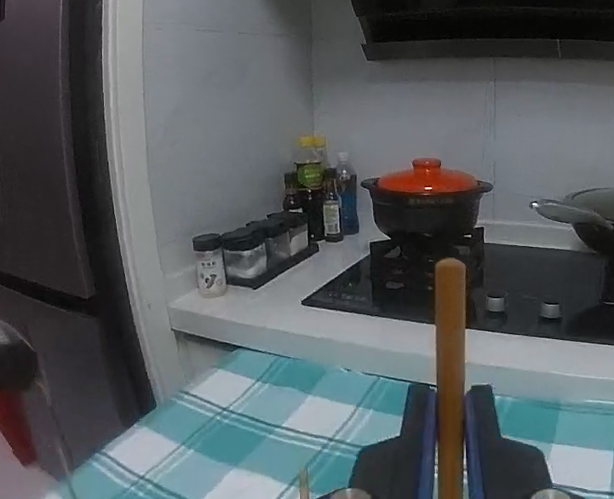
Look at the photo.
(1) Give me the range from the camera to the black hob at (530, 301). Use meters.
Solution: 0.810m
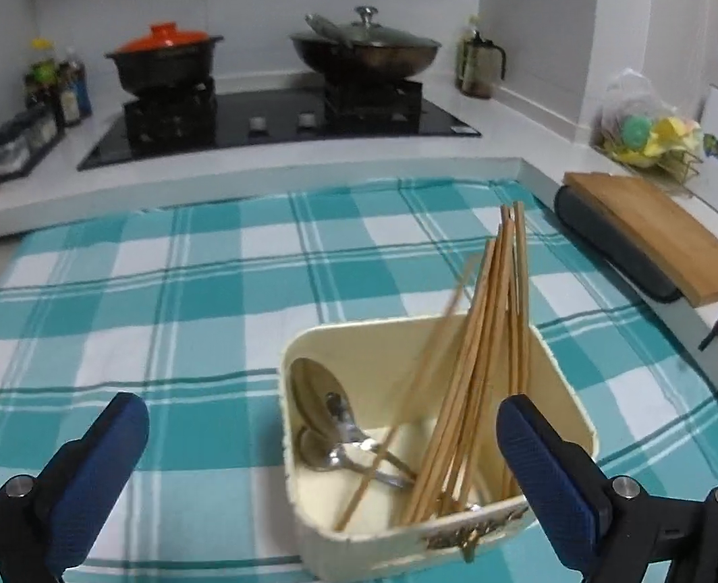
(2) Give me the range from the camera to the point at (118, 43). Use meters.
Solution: 0.810m
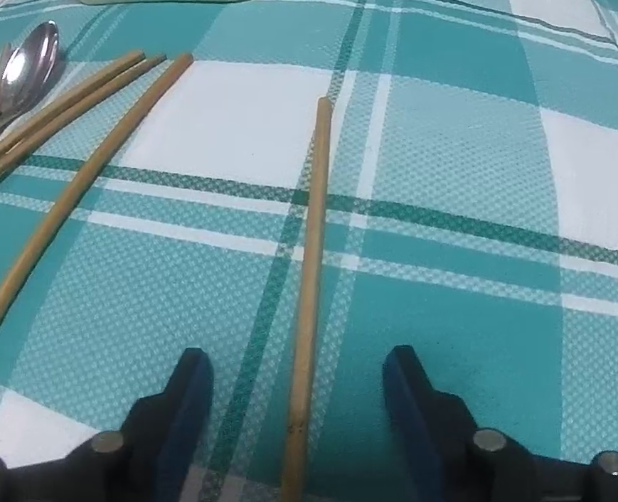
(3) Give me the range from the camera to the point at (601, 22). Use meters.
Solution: 0.232m
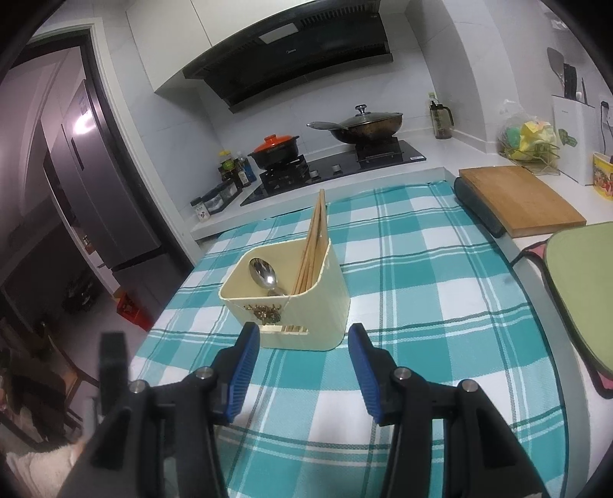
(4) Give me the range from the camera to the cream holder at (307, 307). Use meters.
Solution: 0.281m
